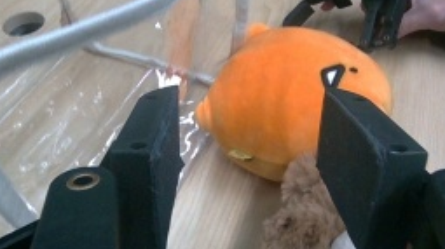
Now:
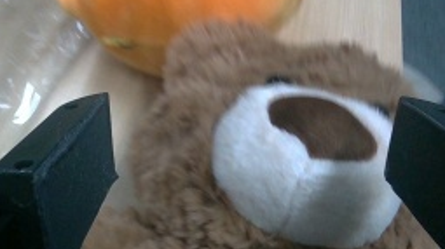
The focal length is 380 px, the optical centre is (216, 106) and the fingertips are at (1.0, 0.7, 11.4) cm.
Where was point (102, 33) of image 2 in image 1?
[229, 148]
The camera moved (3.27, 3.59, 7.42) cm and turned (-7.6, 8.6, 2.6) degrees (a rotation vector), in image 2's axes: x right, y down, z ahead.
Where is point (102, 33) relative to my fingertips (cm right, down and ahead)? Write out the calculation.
Match in image 1: (229, 148)
Lens distortion: small
With the camera's turn undone = (229, 148) rotated by (7.6, -8.6, -2.6) degrees = (173, 98)
Parallax in x = 173 - 102 = 71 px
Pixels from centre = 173 - 216 = -43 px
Depth = (focal length · move right - pixels from centre · move ahead) / parallax = (380 · 3.27 - (-43) · 7.42) / 71 = (1242.6 - (-319.06)) / 71 = 1561.66 / 71 = 22.0 cm
Right of the camera = (x - centre x) · depth / focal length = (102 - 216) · 22.0 / 380 = -6.6 cm
Down from the camera = (y - centre y) · depth / focal length = (33 - 106) · 22.0 / 380 = -4.2 cm
From the fingertips = (right, down, depth) - fingertips = (-6.6, -4.2, 22.0) - (1.0, 0.7, 11.4) = (-7.6, -4.9, 10.6) cm
Would the fingertips close on that exact spot? no
